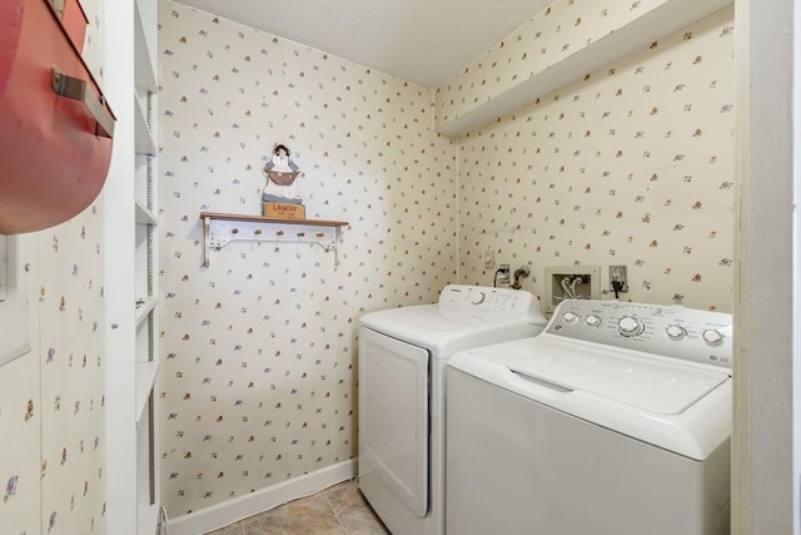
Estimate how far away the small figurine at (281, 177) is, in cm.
178.4
